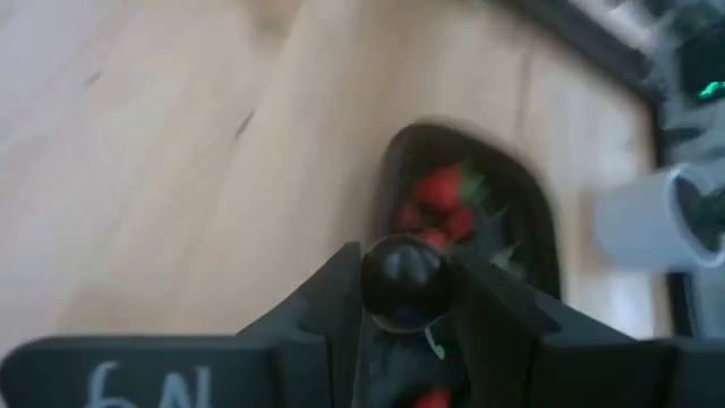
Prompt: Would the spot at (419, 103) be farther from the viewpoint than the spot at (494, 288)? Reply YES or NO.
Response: YES

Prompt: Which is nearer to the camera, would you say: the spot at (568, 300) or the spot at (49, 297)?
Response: the spot at (49, 297)

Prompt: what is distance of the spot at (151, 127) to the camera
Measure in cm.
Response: 22.2 centimeters

